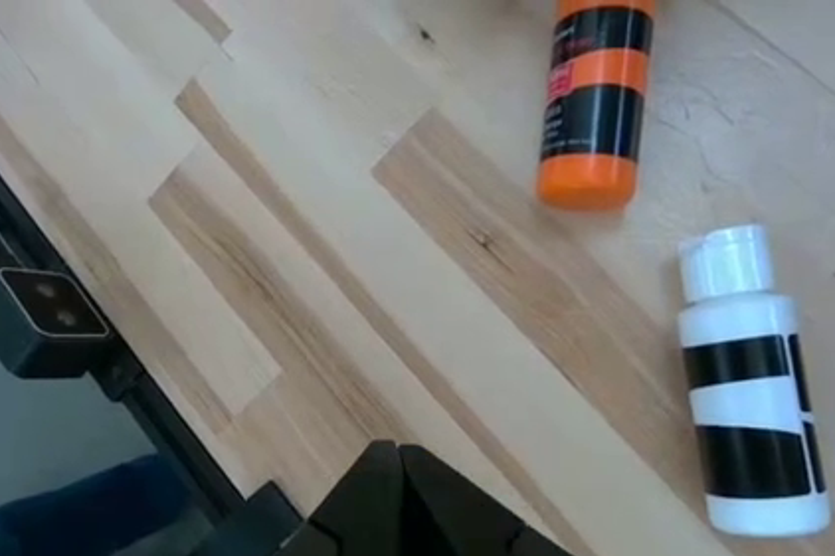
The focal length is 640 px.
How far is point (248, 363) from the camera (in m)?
0.296
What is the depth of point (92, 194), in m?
0.327
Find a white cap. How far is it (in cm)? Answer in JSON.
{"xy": [727, 268], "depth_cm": 20.5}
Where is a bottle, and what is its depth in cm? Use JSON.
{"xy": [741, 339], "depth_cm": 20.1}
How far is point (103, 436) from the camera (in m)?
1.330
